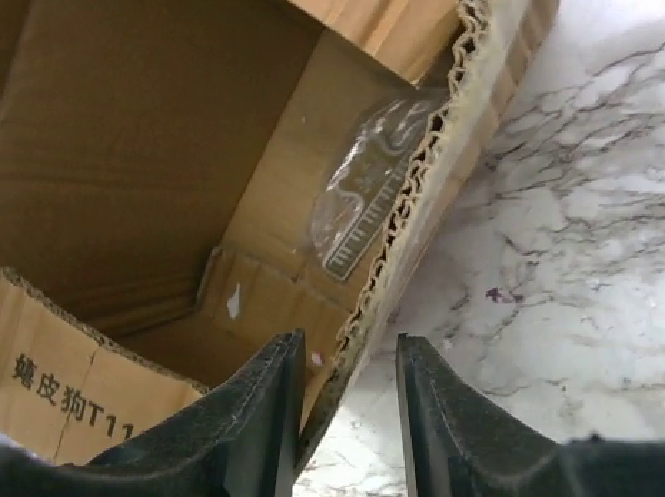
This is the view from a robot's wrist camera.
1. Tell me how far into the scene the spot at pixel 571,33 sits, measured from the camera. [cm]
33.6 centimeters
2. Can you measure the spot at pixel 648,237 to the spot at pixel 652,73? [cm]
9.2 centimeters
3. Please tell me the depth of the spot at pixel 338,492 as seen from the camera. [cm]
40.6 centimeters
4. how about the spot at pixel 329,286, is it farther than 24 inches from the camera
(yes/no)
no
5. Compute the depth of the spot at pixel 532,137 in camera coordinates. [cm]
34.3 centimeters
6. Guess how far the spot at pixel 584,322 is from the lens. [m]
0.309 meters
